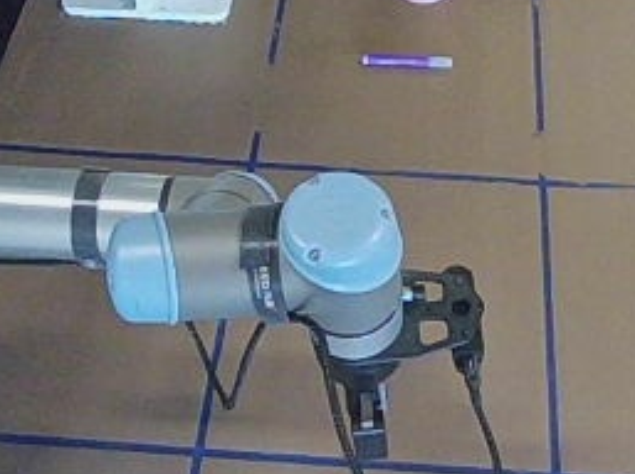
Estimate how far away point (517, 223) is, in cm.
119.9
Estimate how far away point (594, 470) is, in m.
1.012
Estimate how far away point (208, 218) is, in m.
0.606
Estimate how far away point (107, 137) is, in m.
1.283
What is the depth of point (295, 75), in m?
1.351
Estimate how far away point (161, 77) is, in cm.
134.4
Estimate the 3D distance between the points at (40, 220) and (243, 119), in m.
0.603
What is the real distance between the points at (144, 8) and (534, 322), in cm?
76.6
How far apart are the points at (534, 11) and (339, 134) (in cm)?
39.2
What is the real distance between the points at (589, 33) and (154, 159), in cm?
67.9
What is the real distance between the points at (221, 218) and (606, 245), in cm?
70.5
